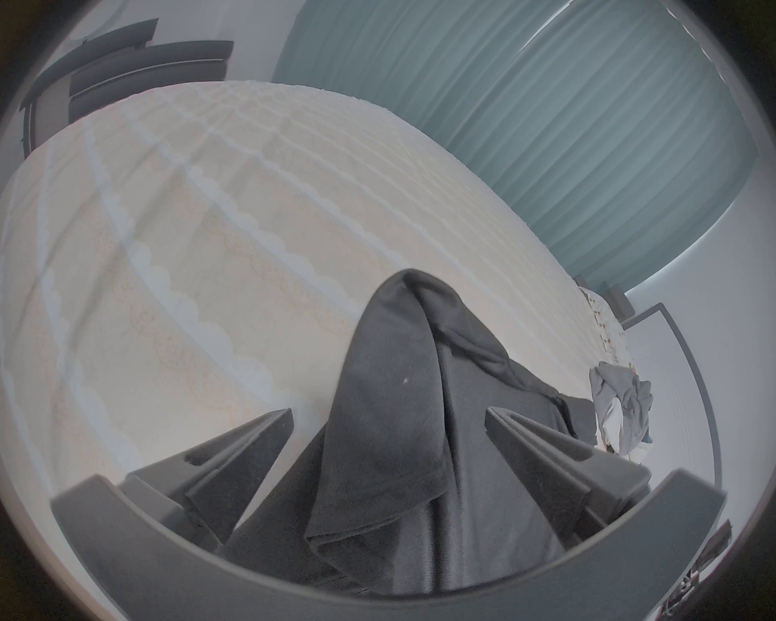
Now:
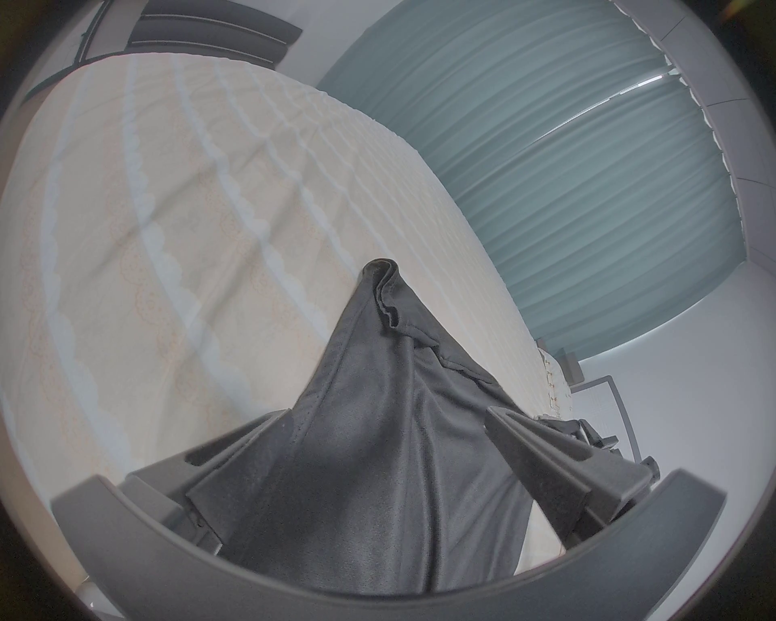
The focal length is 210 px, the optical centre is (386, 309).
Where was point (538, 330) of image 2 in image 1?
[574, 267]
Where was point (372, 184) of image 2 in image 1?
[307, 135]
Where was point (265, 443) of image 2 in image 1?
on the gripper
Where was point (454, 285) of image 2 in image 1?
[447, 222]
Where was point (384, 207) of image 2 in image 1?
[322, 153]
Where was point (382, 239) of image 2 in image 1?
[313, 184]
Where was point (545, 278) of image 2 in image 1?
[569, 206]
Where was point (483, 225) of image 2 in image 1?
[485, 165]
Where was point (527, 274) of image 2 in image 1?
[548, 207]
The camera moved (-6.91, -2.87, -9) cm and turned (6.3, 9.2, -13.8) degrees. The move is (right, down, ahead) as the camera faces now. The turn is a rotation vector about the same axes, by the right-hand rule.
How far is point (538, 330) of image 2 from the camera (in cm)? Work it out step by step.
Same point in image 1: (574, 267)
Lens distortion: too large to triangulate
Depth by eye ≈ 146.4 cm
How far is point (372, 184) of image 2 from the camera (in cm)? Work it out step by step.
Same point in image 1: (307, 135)
Lens distortion: too large to triangulate
Depth by eye ≈ 34.0 cm
